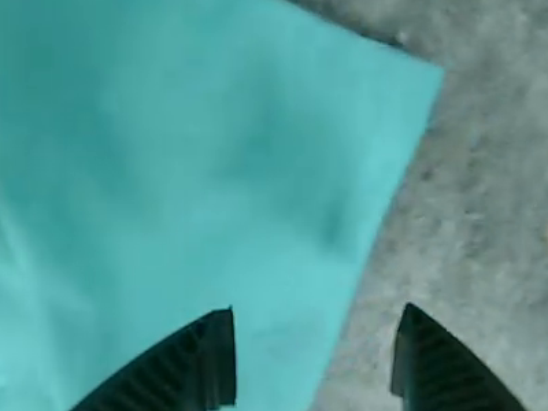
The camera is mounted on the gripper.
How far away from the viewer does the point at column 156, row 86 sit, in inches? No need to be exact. Close to 6 in.
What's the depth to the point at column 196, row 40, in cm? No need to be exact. 14 cm, roughly.
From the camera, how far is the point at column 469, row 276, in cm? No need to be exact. 16 cm.
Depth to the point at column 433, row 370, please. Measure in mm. 105 mm.
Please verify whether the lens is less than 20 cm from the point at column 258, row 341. Yes.
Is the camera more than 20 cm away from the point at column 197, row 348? No.
